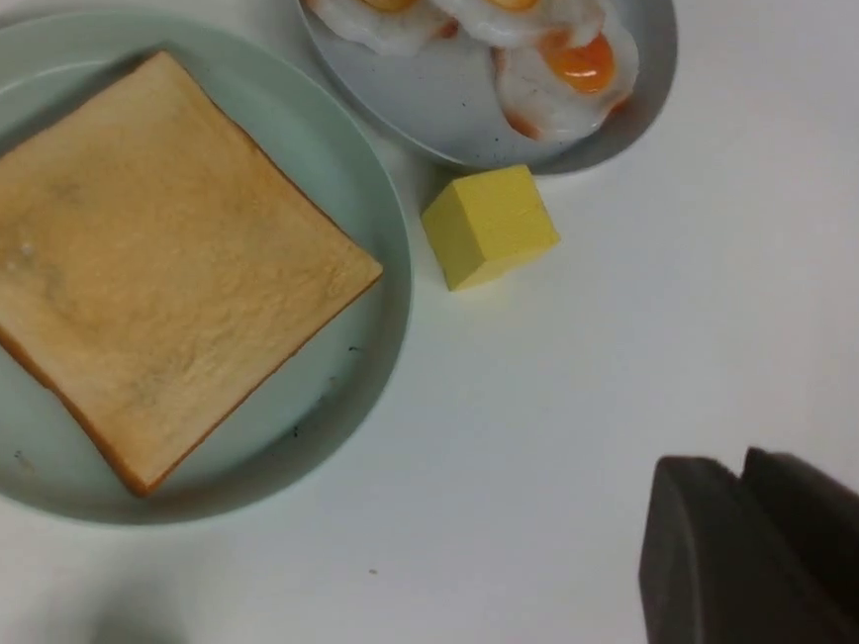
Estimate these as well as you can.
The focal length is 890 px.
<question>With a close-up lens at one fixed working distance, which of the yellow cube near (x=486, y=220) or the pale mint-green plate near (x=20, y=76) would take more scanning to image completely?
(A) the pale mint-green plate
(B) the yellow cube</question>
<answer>A</answer>
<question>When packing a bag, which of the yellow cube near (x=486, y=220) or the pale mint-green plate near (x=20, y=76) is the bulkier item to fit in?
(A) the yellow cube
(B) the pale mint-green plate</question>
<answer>B</answer>
